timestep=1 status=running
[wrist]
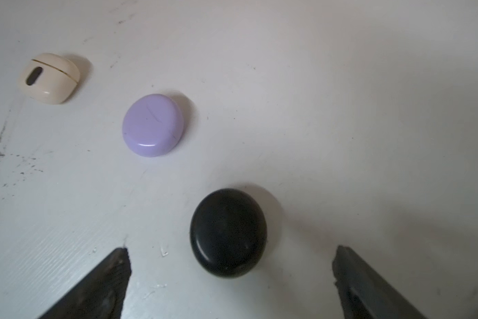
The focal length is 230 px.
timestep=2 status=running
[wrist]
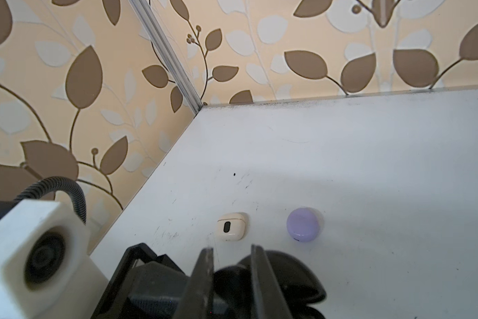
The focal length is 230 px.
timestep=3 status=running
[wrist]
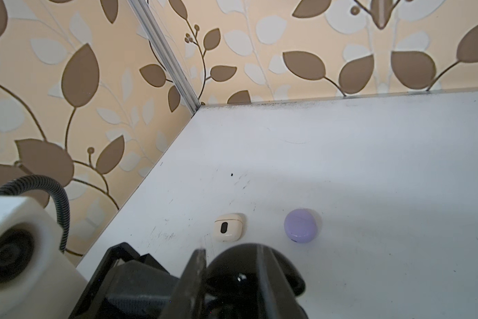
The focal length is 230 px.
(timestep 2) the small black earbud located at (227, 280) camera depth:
9.3 centimeters.
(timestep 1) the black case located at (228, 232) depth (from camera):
14.2 centimeters.
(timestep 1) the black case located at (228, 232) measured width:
4.8 centimeters.
